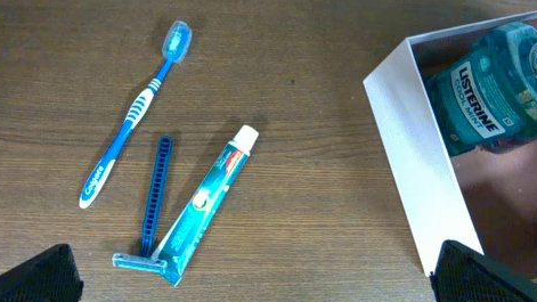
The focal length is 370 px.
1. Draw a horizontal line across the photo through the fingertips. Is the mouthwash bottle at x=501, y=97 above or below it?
Above
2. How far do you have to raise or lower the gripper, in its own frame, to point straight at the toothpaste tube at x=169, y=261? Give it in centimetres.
Down by 15.6 centimetres
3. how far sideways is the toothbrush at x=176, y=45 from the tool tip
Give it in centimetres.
Left by 7.6 centimetres
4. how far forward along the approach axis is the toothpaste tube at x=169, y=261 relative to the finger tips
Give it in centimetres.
About 15.3 centimetres
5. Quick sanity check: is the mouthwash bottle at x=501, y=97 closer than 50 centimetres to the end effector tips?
Yes
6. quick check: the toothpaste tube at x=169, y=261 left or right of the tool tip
Left
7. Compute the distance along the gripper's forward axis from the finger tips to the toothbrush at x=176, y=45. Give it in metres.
About 0.268 metres
